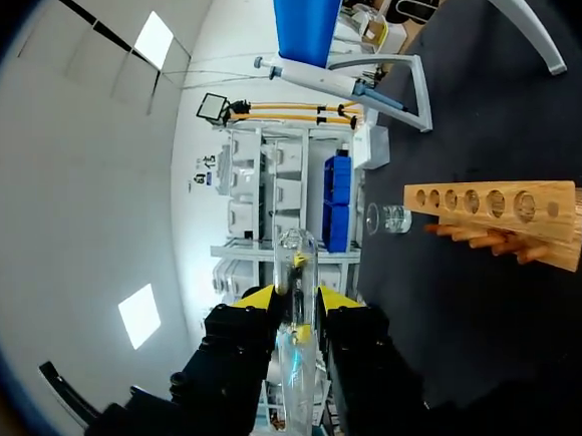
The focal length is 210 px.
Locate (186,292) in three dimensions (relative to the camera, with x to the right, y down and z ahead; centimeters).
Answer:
(-149.2, 106.0, 261.4)

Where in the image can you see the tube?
(296, 357)

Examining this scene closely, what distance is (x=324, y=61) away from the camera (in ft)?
0.74

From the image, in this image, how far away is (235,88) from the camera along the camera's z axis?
2232 mm

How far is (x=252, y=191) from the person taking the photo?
1.89 metres

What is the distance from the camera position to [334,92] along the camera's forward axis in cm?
25.3

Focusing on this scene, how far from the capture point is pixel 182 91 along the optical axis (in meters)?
2.26

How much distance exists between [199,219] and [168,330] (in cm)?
162.5

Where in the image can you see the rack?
[495, 211]

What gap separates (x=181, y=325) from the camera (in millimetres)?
2565

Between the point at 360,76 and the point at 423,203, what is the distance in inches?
104.31

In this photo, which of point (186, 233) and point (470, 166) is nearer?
point (470, 166)

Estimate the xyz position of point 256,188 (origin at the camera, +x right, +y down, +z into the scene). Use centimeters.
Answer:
(-30.4, -25.4, 183.1)

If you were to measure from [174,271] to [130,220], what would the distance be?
1093 mm

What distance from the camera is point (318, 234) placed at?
241.9 cm

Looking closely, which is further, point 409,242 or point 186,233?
point 186,233

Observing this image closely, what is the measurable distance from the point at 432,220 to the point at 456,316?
171mm

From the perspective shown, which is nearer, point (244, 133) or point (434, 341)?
point (434, 341)

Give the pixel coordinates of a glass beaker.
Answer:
[387, 219]

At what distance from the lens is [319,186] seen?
92.55 inches
